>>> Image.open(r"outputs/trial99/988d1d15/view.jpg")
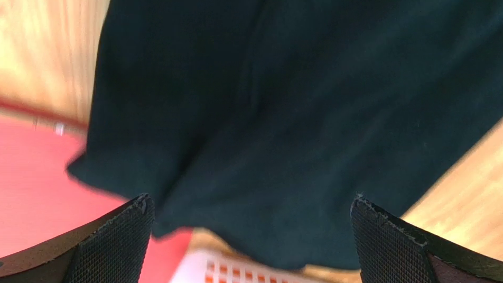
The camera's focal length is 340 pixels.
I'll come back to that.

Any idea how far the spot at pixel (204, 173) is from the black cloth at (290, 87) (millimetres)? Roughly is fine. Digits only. 75
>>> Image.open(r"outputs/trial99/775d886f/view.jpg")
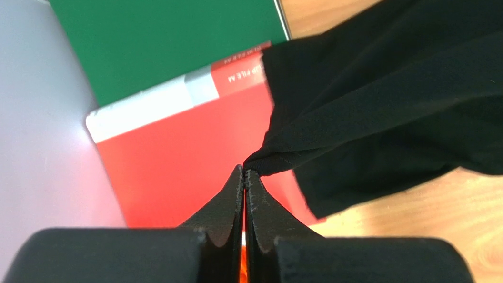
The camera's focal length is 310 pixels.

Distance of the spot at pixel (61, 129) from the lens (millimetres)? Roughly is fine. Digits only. 443
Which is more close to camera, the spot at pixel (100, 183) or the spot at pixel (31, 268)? spot at pixel (31, 268)
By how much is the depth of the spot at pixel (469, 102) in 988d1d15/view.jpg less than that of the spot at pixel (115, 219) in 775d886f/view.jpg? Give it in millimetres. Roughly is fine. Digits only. 309
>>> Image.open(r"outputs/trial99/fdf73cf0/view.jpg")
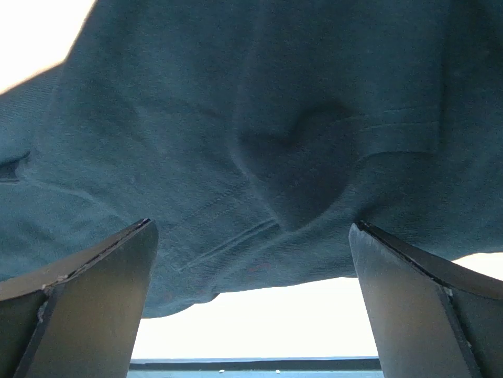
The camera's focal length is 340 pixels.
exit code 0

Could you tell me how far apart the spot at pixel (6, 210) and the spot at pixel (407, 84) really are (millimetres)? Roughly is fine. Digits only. 243
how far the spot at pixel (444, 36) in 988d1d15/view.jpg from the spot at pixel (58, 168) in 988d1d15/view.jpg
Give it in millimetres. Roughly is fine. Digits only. 229
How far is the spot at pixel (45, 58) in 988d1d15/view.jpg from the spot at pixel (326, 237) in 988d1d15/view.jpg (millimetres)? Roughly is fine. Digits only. 213
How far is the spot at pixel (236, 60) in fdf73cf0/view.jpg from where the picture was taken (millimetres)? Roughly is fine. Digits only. 135
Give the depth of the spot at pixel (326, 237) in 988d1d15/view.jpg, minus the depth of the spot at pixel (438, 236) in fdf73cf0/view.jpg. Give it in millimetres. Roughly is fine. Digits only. 104
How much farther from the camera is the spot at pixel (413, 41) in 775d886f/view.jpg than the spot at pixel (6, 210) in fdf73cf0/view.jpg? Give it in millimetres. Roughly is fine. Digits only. 95
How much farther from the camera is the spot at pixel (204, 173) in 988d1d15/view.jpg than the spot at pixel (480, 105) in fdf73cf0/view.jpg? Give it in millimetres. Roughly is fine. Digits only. 92
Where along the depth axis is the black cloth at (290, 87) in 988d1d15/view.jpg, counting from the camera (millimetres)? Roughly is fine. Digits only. 182
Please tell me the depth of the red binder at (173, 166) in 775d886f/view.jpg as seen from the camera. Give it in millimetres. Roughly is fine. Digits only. 458
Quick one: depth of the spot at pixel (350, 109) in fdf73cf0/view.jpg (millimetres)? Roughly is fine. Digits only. 130
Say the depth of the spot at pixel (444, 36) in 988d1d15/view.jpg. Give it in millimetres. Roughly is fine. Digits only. 162
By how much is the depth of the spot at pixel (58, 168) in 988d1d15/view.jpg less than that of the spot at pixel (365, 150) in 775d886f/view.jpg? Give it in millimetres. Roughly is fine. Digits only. 152
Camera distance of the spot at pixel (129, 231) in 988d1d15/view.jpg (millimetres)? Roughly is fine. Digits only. 121
